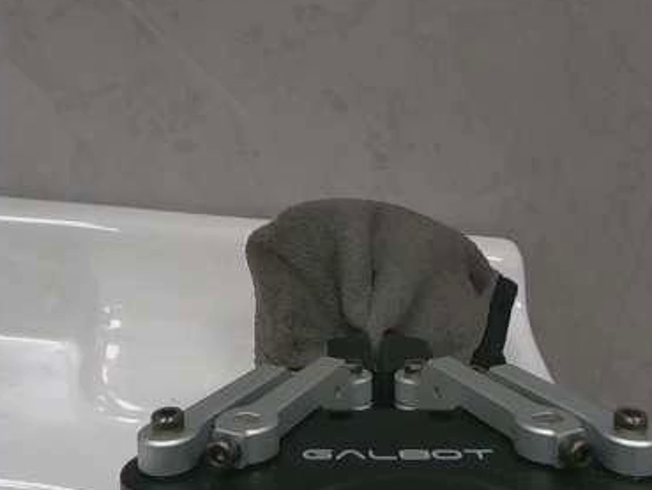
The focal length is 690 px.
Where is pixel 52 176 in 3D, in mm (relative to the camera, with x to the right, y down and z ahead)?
(-136, -35, 344)

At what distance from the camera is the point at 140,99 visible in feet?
1.068

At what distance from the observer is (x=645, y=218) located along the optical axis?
366 millimetres

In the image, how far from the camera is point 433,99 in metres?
0.328

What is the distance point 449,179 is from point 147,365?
0.567 feet

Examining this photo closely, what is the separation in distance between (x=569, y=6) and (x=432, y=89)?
0.073 metres

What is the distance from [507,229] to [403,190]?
0.062 m

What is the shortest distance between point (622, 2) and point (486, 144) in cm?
9.0

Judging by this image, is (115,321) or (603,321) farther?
(603,321)

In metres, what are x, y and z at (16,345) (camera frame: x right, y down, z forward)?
(-0.151, 0.049, 0.345)

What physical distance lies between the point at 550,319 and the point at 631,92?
13.8 centimetres

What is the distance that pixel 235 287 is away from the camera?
33.7cm

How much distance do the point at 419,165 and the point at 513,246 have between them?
0.067 meters

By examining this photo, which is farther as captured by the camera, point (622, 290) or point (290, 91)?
point (622, 290)

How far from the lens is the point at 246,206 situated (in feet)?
1.168

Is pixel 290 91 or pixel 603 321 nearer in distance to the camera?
pixel 290 91

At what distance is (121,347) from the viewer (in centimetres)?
33.2

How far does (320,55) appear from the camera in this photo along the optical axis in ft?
1.036

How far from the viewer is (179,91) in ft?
1.062

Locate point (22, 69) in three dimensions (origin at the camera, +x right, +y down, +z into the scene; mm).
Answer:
(-141, -82, 316)

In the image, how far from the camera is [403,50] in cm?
31.5
